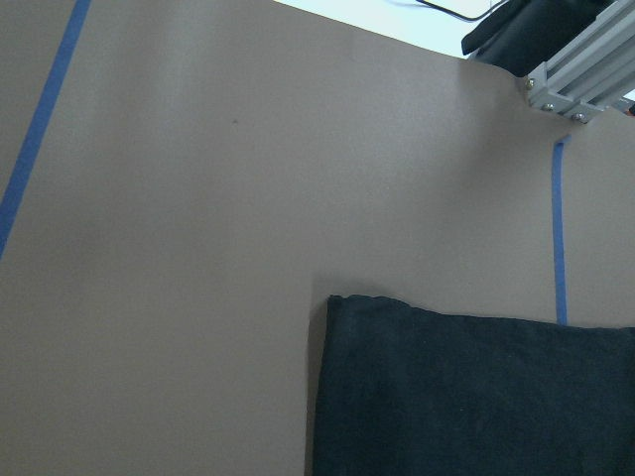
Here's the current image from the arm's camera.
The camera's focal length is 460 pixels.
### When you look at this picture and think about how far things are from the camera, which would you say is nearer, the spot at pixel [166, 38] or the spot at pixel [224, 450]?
spot at pixel [224, 450]

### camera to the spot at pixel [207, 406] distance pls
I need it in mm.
279

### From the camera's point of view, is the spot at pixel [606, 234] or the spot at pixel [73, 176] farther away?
spot at pixel [606, 234]

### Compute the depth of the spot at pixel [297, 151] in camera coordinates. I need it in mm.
343

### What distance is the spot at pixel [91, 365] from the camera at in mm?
268

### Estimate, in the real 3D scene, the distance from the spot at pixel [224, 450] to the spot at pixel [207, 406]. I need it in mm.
28

